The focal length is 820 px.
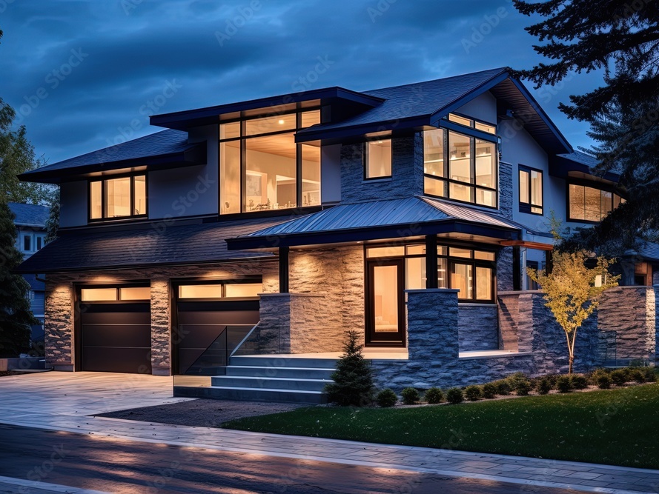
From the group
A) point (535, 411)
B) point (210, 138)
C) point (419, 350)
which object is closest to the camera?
point (535, 411)

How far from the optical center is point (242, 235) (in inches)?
956

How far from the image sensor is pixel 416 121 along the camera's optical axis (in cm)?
2110

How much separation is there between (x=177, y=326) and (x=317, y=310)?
20.6 ft

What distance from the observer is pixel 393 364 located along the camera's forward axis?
19.1m

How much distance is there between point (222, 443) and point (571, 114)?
28.3 feet

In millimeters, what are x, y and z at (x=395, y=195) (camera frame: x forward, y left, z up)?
(22835, -1838, 1446)

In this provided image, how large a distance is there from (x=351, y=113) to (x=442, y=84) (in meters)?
3.42

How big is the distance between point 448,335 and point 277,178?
9094mm

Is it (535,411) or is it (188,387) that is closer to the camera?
(535,411)

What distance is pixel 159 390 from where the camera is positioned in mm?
22007

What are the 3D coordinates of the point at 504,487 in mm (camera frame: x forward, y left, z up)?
(9802, -2094, -2883)

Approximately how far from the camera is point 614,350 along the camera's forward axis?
27.3 m

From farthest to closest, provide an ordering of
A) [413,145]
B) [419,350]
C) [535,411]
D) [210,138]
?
1. [210,138]
2. [413,145]
3. [419,350]
4. [535,411]

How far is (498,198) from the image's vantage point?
25.6 m

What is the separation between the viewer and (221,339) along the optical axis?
21.0 meters

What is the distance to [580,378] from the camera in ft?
64.7

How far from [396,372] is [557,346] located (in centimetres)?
630

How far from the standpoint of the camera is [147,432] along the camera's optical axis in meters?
14.6

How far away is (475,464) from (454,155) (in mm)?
13978

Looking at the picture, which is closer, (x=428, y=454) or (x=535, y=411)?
(x=428, y=454)

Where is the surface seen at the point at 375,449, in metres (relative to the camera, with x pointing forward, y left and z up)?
(12.70, -0.71, -3.14)

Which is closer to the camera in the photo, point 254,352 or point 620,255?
point 254,352
